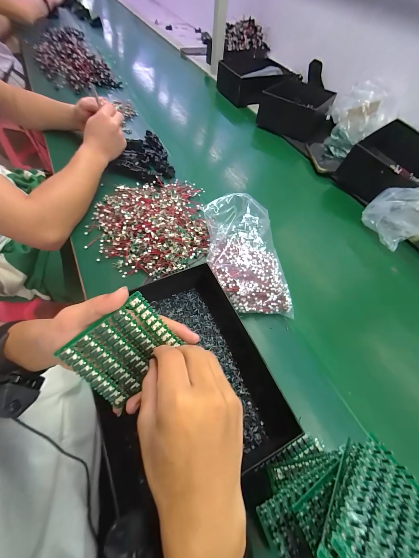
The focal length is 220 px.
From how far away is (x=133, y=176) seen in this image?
549mm

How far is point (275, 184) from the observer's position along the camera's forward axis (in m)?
0.781

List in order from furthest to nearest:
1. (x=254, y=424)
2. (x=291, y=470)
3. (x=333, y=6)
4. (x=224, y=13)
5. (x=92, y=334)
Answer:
1. (x=224, y=13)
2. (x=333, y=6)
3. (x=254, y=424)
4. (x=291, y=470)
5. (x=92, y=334)

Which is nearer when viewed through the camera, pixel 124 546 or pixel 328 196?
pixel 124 546

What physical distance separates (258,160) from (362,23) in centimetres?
63.3

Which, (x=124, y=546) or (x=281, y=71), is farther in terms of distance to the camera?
(x=281, y=71)

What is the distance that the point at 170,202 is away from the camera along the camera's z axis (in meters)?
0.476

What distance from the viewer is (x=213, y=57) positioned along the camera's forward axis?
1061mm

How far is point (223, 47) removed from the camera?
1.007 m

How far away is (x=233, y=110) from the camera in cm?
86.6

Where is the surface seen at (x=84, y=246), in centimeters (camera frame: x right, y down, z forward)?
(-24.9, -6.5, 44.7)

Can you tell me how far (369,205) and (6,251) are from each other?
34.97 inches

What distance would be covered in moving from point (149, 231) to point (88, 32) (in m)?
1.666

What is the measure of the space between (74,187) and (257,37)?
1161 millimetres

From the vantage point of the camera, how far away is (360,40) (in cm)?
87.0

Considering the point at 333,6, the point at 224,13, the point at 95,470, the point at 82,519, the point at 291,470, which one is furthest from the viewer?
the point at 224,13

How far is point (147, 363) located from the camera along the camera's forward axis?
21.9 cm

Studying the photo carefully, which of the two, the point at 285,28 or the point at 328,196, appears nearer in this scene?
the point at 328,196

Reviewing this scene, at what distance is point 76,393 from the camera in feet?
1.411

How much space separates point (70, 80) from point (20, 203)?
0.736 meters

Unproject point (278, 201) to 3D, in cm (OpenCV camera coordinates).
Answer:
(24.1, -27.2, 79.1)

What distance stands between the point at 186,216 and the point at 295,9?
1126mm

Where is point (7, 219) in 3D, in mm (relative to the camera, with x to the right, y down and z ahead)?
(-352, -103, 392)
